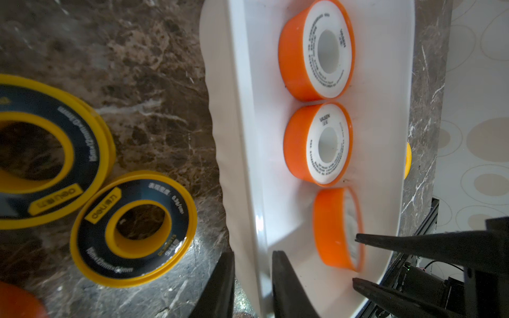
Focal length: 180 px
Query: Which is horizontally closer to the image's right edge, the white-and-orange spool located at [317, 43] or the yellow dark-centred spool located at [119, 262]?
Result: the white-and-orange spool
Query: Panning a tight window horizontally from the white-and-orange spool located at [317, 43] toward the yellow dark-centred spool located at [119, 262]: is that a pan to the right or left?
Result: left
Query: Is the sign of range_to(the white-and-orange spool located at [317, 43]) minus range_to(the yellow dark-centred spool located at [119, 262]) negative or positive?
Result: positive
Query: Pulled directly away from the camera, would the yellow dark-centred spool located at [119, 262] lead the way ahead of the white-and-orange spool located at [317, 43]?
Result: no
